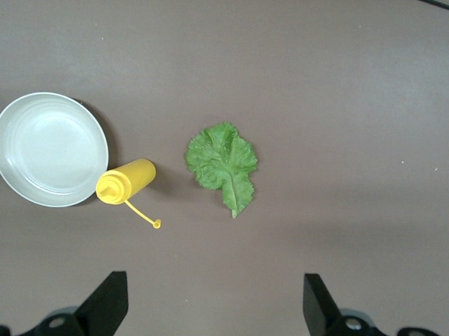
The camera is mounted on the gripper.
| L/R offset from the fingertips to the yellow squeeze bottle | left: 0.141 meters |
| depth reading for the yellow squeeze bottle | 0.402 meters |
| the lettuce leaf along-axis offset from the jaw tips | 0.369 meters |
